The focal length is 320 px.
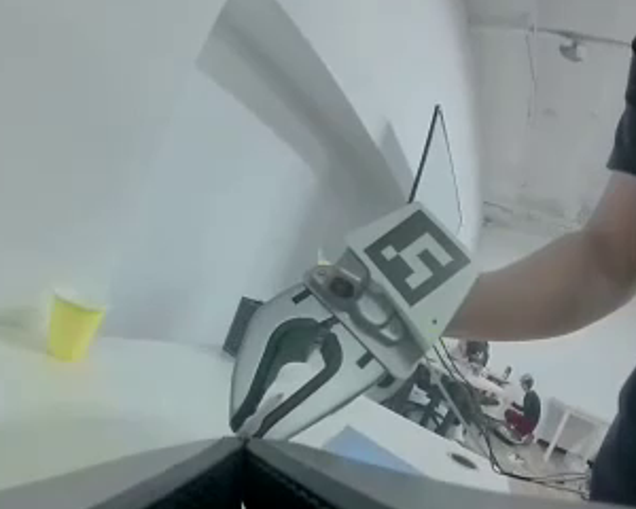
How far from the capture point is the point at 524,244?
498.5cm

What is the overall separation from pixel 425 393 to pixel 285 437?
3.682 metres

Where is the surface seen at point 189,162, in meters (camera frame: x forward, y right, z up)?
(0.669, -0.280, 0.214)

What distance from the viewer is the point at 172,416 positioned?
11.48 inches

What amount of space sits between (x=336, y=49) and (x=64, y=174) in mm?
736

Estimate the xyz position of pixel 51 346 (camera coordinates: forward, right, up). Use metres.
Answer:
(0.275, -0.303, -0.104)

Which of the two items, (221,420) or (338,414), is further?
(338,414)

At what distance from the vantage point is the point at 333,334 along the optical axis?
226mm

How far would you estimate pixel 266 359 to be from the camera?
211mm

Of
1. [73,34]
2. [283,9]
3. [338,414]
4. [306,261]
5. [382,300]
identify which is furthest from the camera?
[306,261]

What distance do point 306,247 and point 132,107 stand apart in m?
0.834

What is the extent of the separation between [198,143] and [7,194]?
1.517 ft

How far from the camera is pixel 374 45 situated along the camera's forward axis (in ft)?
3.141

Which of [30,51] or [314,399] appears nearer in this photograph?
[314,399]

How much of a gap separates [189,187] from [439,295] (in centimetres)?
62.8

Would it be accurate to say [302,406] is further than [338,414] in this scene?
No

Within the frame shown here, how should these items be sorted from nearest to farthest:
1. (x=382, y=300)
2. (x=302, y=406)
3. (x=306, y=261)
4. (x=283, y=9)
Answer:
(x=302, y=406)
(x=382, y=300)
(x=283, y=9)
(x=306, y=261)

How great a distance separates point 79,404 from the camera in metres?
0.228

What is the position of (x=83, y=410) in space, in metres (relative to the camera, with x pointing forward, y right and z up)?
(0.223, -0.213, -0.146)

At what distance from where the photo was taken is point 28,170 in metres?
0.274

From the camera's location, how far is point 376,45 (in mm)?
969

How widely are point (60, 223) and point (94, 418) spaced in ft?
0.830

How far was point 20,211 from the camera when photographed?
27.4cm
